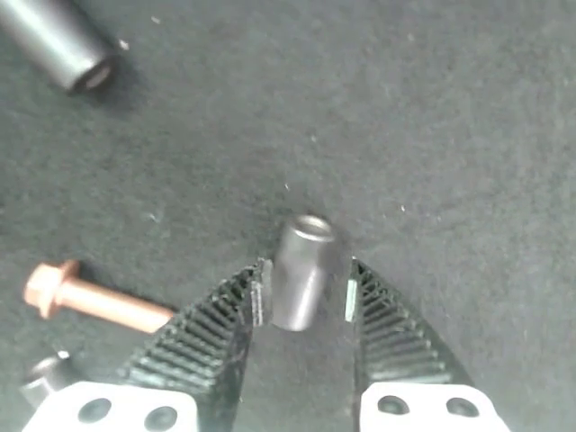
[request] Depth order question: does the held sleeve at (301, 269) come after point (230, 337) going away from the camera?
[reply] Yes.
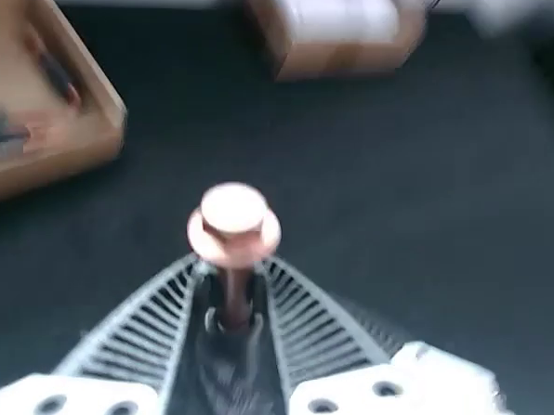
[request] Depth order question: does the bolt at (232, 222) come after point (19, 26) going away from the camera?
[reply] No.
